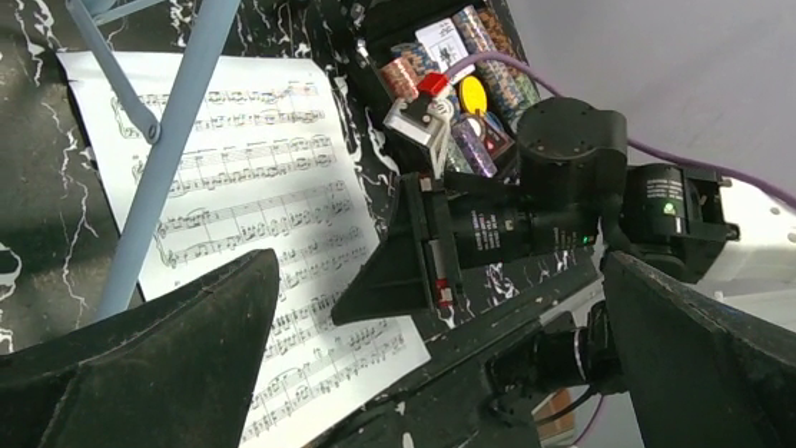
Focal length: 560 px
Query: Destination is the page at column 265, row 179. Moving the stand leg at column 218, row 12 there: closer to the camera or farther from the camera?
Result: farther
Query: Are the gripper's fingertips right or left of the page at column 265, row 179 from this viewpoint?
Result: right
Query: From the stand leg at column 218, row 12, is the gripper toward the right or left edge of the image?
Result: right
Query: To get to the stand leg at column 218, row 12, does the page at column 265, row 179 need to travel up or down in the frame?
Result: up
